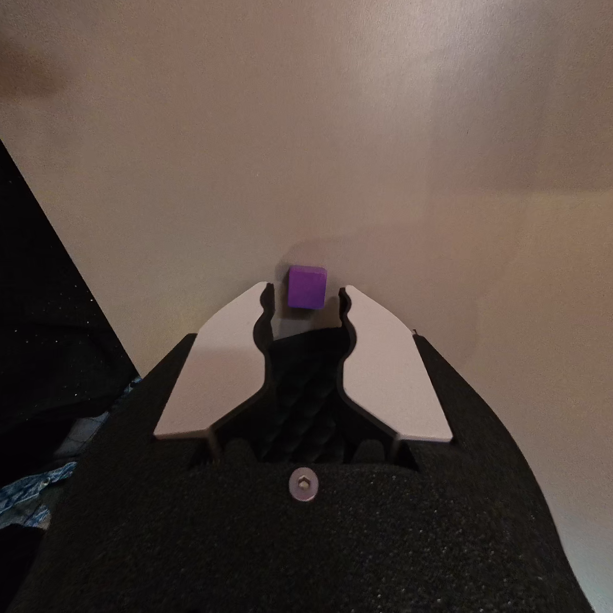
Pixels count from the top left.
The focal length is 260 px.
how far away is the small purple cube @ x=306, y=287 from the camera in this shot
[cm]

13.6 cm

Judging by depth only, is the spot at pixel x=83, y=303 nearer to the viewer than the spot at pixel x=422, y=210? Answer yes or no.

no

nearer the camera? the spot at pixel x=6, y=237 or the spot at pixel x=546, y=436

the spot at pixel x=6, y=237

